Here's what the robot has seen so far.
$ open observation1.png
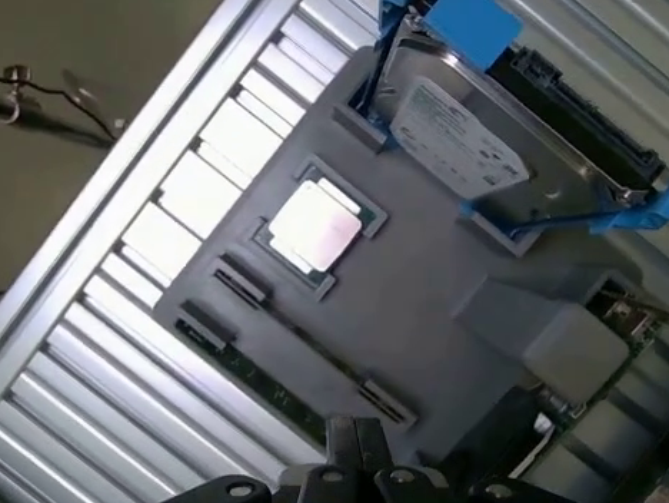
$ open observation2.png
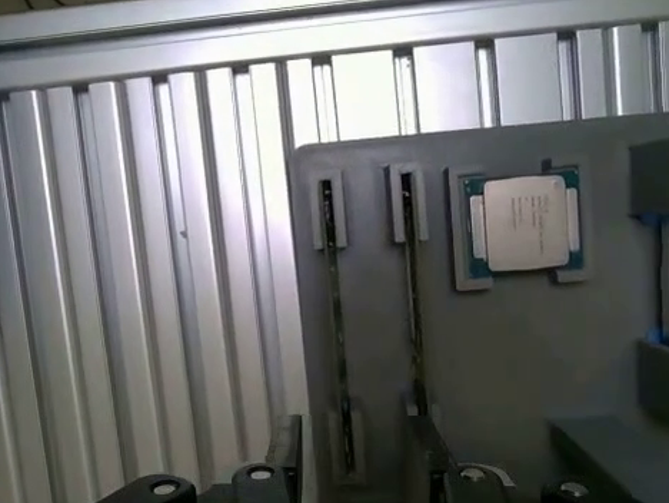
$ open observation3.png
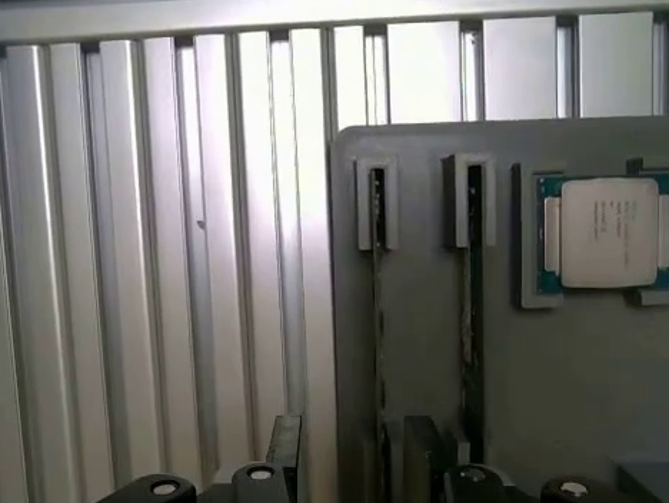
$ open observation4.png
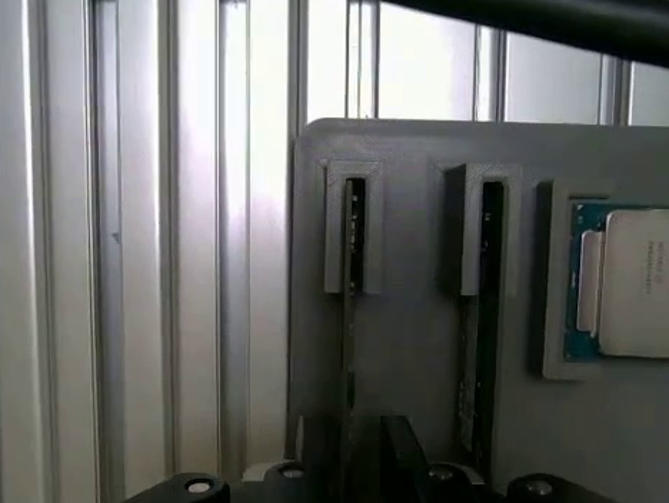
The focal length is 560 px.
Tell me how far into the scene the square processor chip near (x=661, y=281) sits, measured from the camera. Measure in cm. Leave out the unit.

16.2

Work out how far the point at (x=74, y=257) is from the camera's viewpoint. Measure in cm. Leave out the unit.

18.1

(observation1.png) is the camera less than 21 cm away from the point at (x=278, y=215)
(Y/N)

N

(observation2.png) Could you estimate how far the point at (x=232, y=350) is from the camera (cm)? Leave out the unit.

29.0

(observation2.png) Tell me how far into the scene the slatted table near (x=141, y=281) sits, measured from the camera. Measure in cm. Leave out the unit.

28.8

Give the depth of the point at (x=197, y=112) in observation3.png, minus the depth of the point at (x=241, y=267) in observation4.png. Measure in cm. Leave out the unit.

6.2

